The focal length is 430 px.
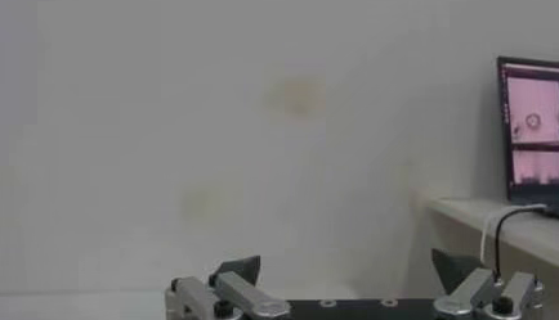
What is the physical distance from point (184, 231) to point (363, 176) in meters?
0.31

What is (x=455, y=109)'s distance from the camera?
0.74 m

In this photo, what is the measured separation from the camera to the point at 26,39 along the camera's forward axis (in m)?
0.67

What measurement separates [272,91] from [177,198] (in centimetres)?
23.1

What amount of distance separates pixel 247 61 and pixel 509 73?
18.10 inches

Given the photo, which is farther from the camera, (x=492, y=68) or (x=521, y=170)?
(x=492, y=68)

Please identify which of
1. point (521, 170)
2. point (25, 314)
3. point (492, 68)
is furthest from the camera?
point (492, 68)

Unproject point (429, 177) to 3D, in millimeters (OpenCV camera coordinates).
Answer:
(273, 33, 746)

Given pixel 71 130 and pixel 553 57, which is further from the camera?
pixel 553 57

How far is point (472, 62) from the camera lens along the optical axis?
743 mm

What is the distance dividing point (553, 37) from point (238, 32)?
23.33 inches

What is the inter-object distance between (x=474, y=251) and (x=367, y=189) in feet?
0.77

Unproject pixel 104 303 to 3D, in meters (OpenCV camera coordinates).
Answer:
(-0.253, 0.212, 0.651)

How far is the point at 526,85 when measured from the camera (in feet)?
2.34

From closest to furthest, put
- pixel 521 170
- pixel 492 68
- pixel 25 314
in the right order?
pixel 25 314 → pixel 521 170 → pixel 492 68

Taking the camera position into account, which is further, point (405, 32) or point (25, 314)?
point (405, 32)

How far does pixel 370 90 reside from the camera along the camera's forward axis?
28.60 inches

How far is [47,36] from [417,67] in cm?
59.4

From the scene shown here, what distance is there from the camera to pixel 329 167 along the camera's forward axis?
0.73m

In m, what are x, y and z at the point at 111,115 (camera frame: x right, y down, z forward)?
(-0.256, -0.069, 0.688)

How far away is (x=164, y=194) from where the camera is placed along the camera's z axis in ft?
2.30

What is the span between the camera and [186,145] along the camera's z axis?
2.299 feet

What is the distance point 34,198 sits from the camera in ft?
2.24
